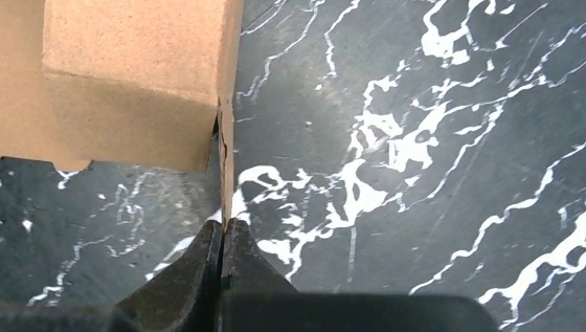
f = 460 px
Q1. What's the camera depth reading for the point at (180,311), in cm? Answer in a sentence.
A1. The range from the camera to the point at (180,311) is 7.2 cm.

Q2. How far away does the point at (584,274) sit from the point where this was shot, in cm? Tell me briefly.
A2. The point at (584,274) is at a depth of 25.5 cm.

Q3. Give the depth of the point at (260,32) relative to the camera. Use cm. Answer in a sentence.
A3. The point at (260,32) lies at roughly 21.8 cm from the camera.

Q4. Camera-to-point at (499,140) range, in cm? Answer in a sentence.
A4. Measured from the camera, the point at (499,140) is 23.8 cm away.

Q5. The point at (334,154) is how far from the camera, in cm? Answer in a sentence.
A5. The z-distance from the camera to the point at (334,154) is 23.1 cm.

Q6. So is the point at (495,17) further from the camera than 46 cm, would you say? True or false?
A6. False.

Q7. Compute the depth of the point at (115,214) in camera coordinates. Use cm. Answer in a sentence.
A7. The z-distance from the camera to the point at (115,214) is 22.6 cm.

Q8. how far the point at (495,17) from the point at (499,140)
Use cm. Answer in a sentence.
A8. The vector from the point at (495,17) to the point at (499,140) has a length of 6.0 cm.

